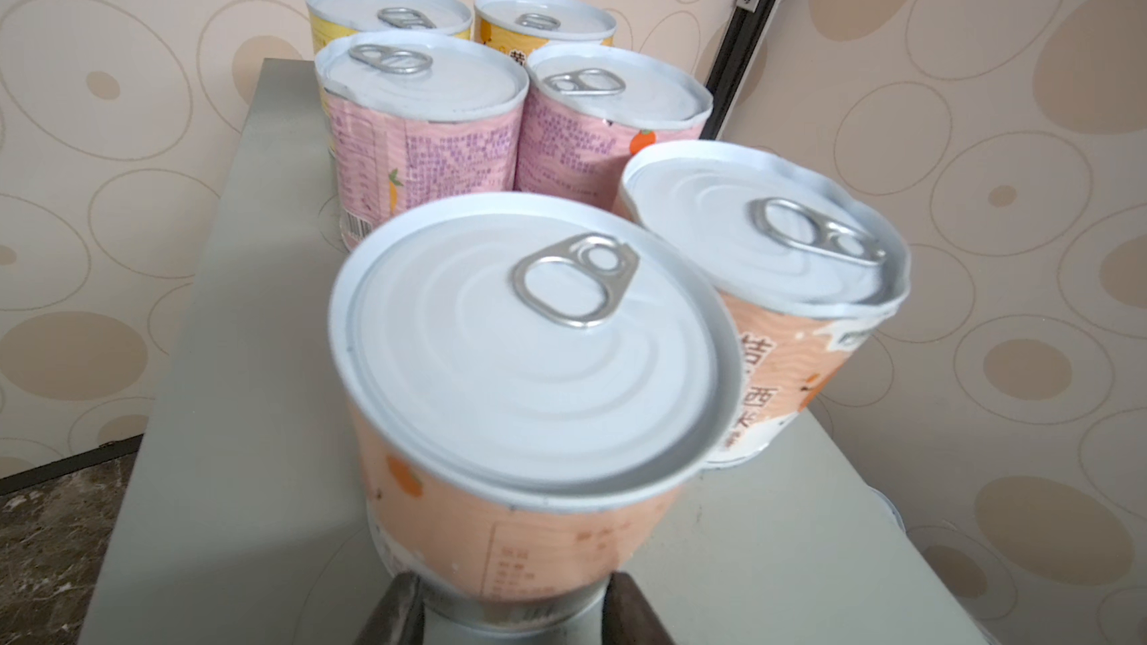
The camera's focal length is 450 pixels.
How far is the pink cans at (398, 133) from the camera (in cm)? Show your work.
True span ≈ 6.6 cm
Opposite edges: (331, 144), (522, 113)
Apparent span = √((522 - 331)² + (144 - 113)²) = 193 px
Distance = focal length × true span / apparent span = 450 × 6.6 / 193 = 15.4 cm
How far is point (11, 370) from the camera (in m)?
0.41
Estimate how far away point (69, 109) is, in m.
0.32
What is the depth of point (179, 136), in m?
0.37
